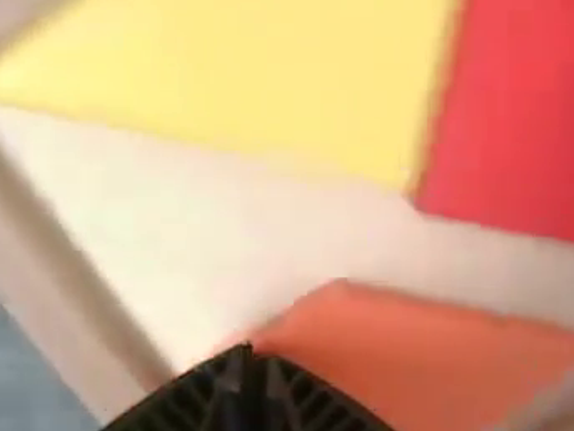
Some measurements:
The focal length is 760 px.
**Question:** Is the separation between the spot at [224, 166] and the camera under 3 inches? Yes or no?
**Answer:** no

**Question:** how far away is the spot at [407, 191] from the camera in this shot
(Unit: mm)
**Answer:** 121 millimeters

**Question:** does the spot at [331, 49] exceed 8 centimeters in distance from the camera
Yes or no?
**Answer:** yes

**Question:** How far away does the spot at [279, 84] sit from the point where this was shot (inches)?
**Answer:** 4.5 inches

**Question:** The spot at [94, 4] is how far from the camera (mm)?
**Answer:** 110 millimeters

